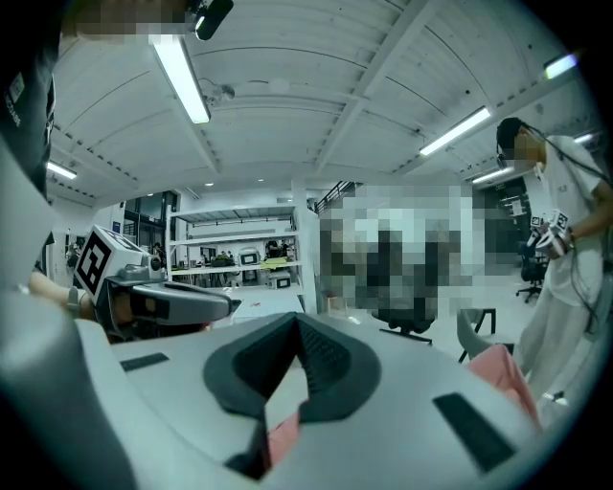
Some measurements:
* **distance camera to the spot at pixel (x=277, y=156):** 2.31 m
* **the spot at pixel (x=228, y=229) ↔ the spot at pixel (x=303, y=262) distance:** 1.28 m
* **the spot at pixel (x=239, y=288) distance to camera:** 2.16 m
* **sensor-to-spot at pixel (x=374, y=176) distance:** 2.92 m
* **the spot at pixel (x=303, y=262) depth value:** 2.26 m
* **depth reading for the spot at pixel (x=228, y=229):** 2.10 m
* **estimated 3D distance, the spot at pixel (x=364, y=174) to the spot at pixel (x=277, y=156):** 1.92 m
